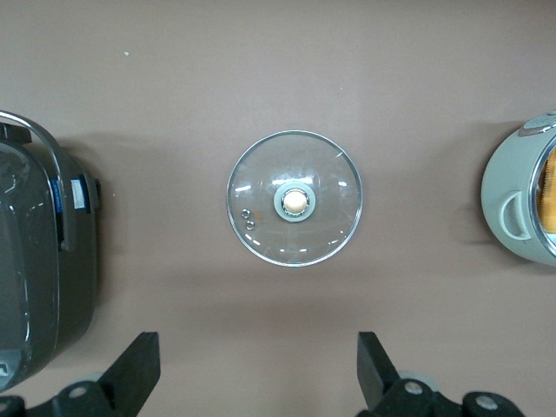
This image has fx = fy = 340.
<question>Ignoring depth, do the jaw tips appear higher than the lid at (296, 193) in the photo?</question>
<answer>no</answer>
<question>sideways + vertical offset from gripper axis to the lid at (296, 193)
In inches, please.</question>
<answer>right 1.4, up 2.3</answer>
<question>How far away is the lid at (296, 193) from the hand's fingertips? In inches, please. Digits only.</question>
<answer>15.9</answer>
